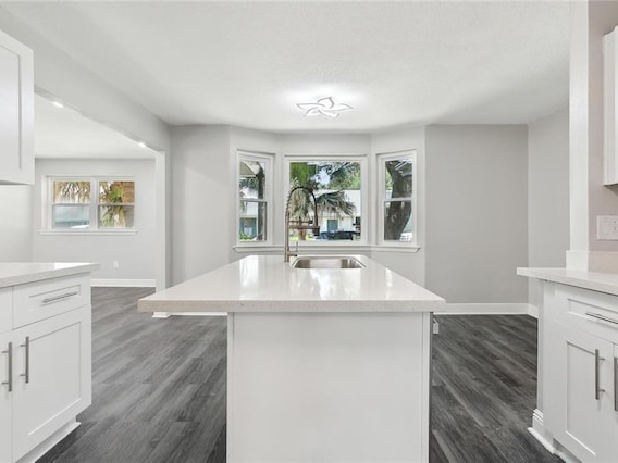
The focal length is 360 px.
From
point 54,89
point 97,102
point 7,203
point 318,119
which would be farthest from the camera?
point 7,203

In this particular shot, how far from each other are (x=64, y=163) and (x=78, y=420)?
6295 mm

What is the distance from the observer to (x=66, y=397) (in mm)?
1918

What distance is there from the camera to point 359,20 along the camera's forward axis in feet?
7.62

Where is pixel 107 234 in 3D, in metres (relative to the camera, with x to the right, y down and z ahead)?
(-3.81, 0.05, 6.93)

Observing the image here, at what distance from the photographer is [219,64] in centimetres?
298

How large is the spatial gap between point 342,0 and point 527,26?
1263mm

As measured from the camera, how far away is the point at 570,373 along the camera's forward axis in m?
1.60

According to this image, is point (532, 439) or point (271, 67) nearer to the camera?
point (532, 439)

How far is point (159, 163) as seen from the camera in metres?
4.73

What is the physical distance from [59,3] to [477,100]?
3.61 metres

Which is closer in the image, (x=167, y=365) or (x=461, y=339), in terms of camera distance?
(x=167, y=365)

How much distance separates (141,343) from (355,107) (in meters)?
3.29

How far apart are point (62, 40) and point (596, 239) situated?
3.60 m

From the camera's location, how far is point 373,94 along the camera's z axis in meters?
3.60

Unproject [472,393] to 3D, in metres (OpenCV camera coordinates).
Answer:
(1.10, 1.09, 2.40)

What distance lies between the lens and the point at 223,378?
8.79 feet

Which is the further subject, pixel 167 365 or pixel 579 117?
pixel 167 365

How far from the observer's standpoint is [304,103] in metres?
3.89

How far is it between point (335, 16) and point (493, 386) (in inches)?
106

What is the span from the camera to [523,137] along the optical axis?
15.1ft

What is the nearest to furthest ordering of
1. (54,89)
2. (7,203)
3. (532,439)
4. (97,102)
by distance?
(532,439) → (54,89) → (97,102) → (7,203)

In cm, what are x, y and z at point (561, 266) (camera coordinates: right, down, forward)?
(285, 40, 402)
